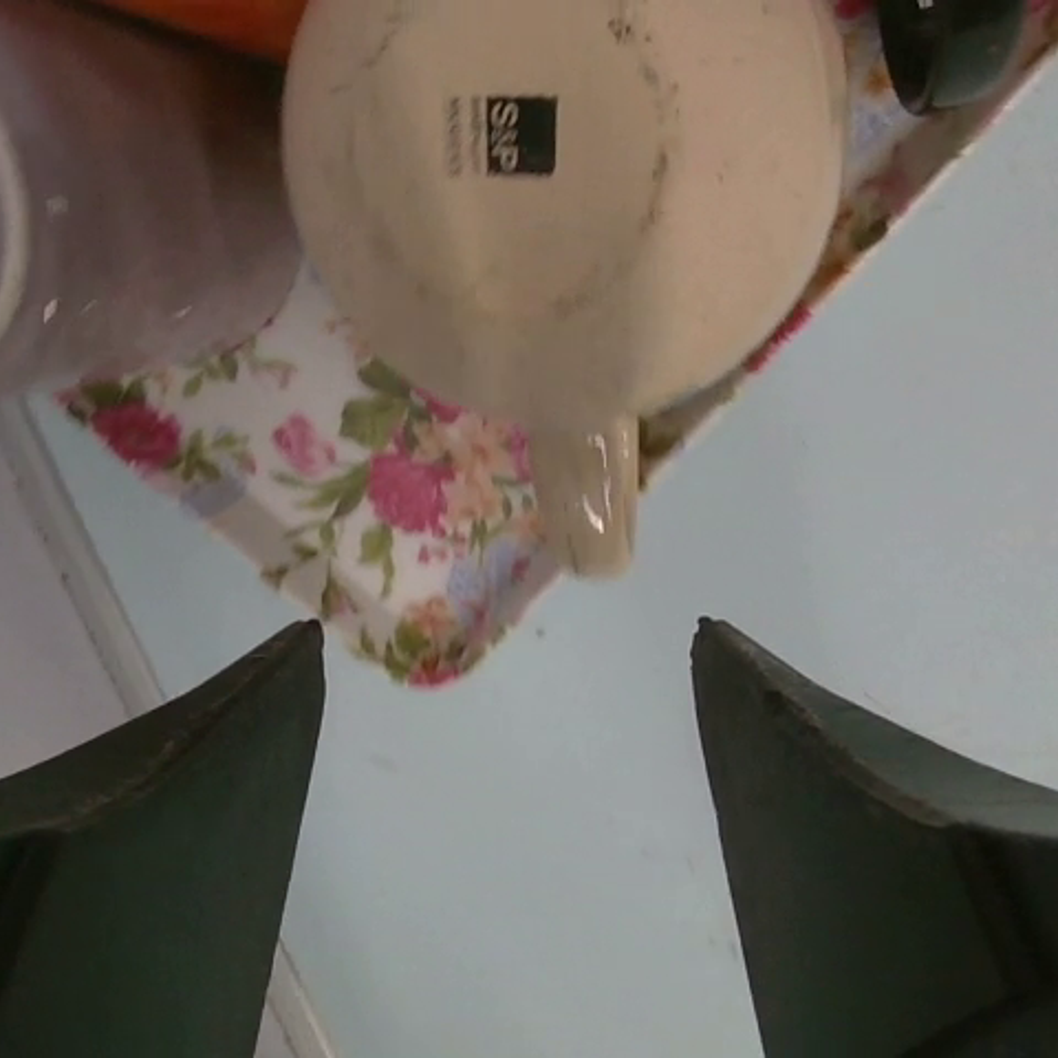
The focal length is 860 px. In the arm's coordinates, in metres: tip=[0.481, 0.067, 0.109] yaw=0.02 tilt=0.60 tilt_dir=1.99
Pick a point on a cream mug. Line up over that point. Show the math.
Cream mug: at (563, 208)
Where the gripper would land: (556, 562)
Gap right in the picture ~ 0.009 m
Gap up in the picture ~ 0.070 m
Picture right, in the arm's axes = (cos(yaw), sin(yaw)) = (cos(0.02), sin(0.02)) = (1.000, 0.020)
Picture up, in the arm's axes = (-sin(yaw), cos(yaw)) = (-0.020, 1.000)
Move = gap right * picture right + gap up * picture up = 0.009 * (1.000, 0.020) + 0.070 * (-0.020, 1.000) = (0.008, 0.070) m
Target = tip + move = (0.481, 0.067) + (0.008, 0.070) = (0.489, 0.137) m
Length of the move = sqrt(0.008**2 + 0.070**2) = 0.070 m
Already lined up (within 0.02 m)? 0.070 >= 0.02, so no
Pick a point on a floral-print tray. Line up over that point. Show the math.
Floral-print tray: at (375, 501)
Where the gripper would land: (556, 562)
Gap right in the picture ~ -0.066 m
Gap up in the picture ~ -0.007 m, ignoring height (the point only appears above the landing spot because of the viewpoint)
Picture right, in the arm's axes = (cos(yaw), sin(yaw)) = (cos(0.02), sin(0.02)) = (1.000, 0.020)
Picture up, in the arm's axes = (-sin(yaw), cos(yaw)) = (-0.020, 1.000)
Move = gap right * picture right + gap up * picture up = -0.066 * (1.000, 0.020) + (-0.007) * (-0.020, 1.000) = (-0.066, -0.008) m
Target = tip + move = (0.481, 0.067) + (-0.066, -0.008) = (0.415, 0.059) m
Length of the move = sqrt((-0.066)**2 + (-0.008)**2) = 0.066 m
Already lined up (within 0.02 m)? 0.066 >= 0.02, so no
